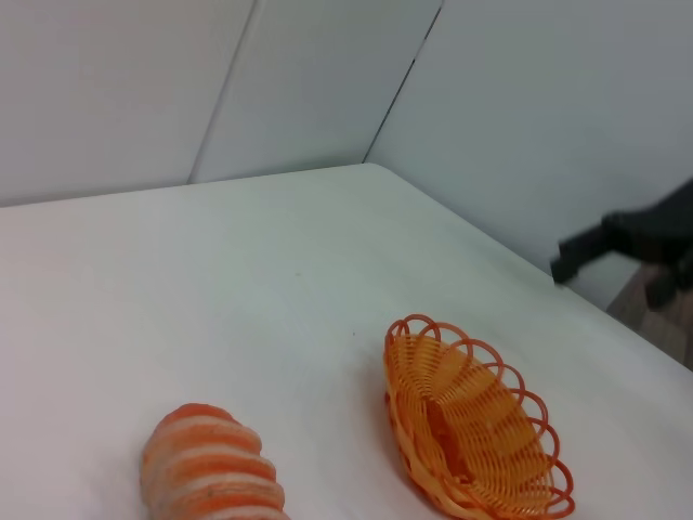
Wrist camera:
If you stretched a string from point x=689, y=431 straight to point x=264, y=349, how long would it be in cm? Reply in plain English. Straight line: 44.1 cm.
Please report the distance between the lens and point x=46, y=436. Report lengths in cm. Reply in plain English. It's roughly 32.3 cm from the lens.
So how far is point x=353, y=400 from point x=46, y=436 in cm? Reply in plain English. Close to 19.9 cm.
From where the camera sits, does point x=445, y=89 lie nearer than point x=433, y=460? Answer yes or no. no
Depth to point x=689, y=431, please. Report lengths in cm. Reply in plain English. Roughly 64.0 cm.
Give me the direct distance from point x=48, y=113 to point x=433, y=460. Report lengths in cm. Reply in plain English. Best guess: 34.0 cm.
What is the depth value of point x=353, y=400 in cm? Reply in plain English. The camera is 45.1 cm from point x=353, y=400.
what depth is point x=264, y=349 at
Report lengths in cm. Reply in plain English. Point x=264, y=349 sits about 45.5 cm away.
